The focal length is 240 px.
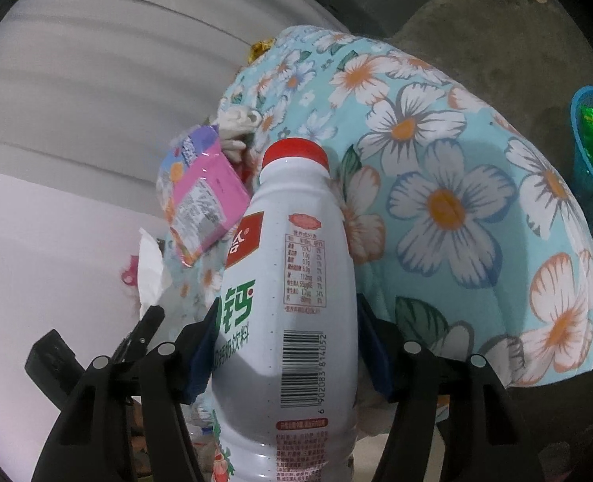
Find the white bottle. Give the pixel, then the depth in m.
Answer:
(290, 297), 0.086 m

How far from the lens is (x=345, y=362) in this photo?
80mm

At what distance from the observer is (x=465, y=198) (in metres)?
0.088

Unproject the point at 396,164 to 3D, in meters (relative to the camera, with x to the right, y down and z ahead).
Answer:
(0.054, -0.041, 0.118)

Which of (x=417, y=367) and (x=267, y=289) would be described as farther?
(x=267, y=289)

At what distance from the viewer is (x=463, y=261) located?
0.274 ft

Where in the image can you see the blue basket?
(589, 147)

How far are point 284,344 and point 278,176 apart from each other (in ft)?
0.271

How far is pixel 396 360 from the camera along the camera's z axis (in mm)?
71

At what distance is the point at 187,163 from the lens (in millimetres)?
248

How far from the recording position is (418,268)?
9.9cm

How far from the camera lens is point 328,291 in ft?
0.299

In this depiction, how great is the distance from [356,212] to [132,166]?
1.379 m

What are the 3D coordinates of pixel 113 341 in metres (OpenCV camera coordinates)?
(-1.129, 0.624, 1.090)

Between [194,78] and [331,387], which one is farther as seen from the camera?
[194,78]

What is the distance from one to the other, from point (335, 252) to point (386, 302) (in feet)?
0.119

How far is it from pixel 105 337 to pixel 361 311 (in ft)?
5.380

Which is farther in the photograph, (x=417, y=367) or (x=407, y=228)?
(x=407, y=228)

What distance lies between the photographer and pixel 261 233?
10.1 cm
